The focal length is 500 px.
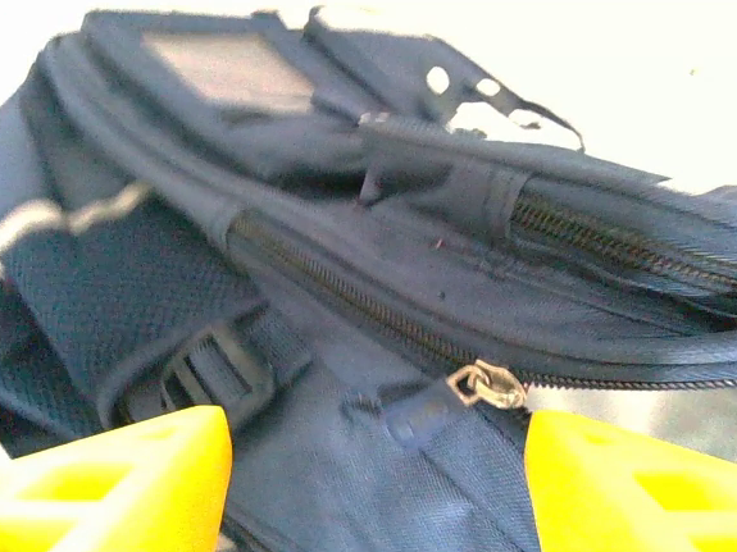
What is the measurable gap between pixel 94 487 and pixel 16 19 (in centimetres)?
42.6

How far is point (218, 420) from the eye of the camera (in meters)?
0.090

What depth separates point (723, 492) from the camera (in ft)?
0.209

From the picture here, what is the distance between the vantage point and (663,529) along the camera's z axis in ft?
0.183

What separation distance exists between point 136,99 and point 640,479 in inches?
9.06

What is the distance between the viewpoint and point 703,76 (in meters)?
0.745

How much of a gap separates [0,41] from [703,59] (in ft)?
2.847

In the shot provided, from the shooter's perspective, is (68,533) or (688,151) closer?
(68,533)

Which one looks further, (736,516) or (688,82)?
(688,82)

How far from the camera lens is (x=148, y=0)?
431 millimetres

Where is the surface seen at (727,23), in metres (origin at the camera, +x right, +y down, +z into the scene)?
(0.510, -0.358, 0.703)

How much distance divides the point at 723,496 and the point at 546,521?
30 mm

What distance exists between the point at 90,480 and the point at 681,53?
0.898 meters

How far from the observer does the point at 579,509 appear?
0.236 feet

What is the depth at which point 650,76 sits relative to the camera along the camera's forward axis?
678 millimetres

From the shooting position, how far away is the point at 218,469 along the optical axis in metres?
0.090

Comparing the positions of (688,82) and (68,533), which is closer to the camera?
(68,533)

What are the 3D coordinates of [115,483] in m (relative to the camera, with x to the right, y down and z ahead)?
(-0.036, 0.030, 0.072)

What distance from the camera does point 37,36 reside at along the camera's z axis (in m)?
0.364

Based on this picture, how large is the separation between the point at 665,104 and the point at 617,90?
79mm

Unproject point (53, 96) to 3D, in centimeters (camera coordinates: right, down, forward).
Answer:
(-14.4, -8.2, 22.9)
